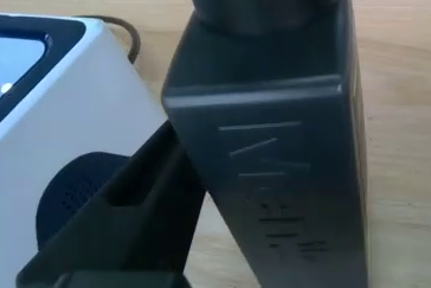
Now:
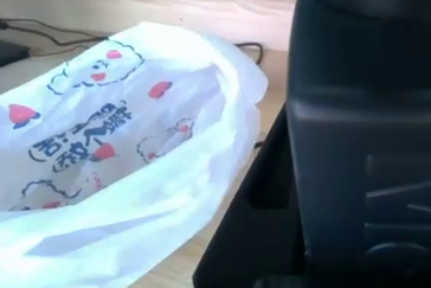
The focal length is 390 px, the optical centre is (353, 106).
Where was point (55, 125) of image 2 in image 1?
out of view
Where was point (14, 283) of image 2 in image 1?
out of view
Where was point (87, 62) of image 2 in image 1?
out of view
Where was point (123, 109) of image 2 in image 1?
out of view
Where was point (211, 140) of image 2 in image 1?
out of view
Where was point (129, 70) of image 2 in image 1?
out of view
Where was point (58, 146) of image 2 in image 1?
out of view
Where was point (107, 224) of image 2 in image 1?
out of view
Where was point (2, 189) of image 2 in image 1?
out of view
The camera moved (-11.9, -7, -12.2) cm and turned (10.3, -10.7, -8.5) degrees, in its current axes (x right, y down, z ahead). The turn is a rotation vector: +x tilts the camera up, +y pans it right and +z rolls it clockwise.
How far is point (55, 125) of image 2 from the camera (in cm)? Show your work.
In image 1: out of view, so can't triangulate
Depth: about 39.1 cm
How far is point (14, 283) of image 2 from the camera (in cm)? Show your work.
In image 1: out of view, so can't triangulate
Depth: about 21.9 cm
